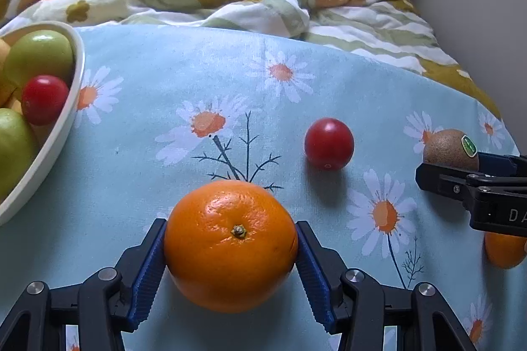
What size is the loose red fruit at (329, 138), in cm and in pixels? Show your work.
Real size: about 3.1 cm
Endpoints: (329, 117), (329, 170)
Size in the image = 170 - 117 = 53 px
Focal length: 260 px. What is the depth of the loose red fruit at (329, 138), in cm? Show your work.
Depth = focal length * real size / size in the image = 260 * 3.1 / 53 = 15.2 cm
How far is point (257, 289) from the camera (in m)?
0.087
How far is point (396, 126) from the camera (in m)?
0.183
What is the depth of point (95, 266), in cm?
12.0
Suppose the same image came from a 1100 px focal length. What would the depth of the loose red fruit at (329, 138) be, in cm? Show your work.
Depth = focal length * real size / size in the image = 1100 * 3.1 / 53 = 64.3 cm
